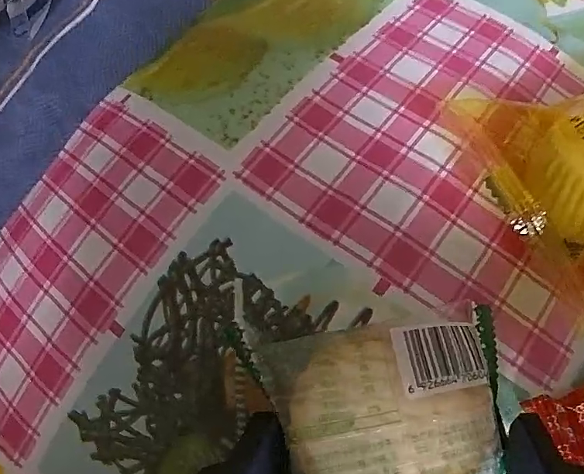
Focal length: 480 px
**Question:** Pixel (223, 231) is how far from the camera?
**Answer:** 14.9 centimetres

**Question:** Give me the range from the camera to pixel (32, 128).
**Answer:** 18.0 centimetres

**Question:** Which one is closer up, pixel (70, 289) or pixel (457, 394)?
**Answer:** Pixel (457, 394)

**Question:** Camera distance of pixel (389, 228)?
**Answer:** 14.3 centimetres

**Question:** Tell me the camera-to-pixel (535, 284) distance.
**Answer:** 13.2 centimetres

